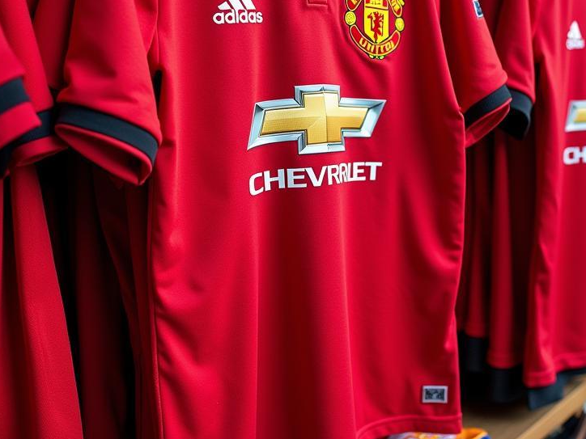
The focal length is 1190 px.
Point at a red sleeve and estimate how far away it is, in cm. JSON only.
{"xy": [113, 23], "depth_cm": 110.5}
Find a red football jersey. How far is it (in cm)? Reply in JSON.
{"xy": [284, 131], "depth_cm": 127.4}
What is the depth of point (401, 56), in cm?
137.8
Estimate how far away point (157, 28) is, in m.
1.174
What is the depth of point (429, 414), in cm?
143.1
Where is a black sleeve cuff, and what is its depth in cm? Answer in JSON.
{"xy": [109, 128], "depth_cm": 108.9}
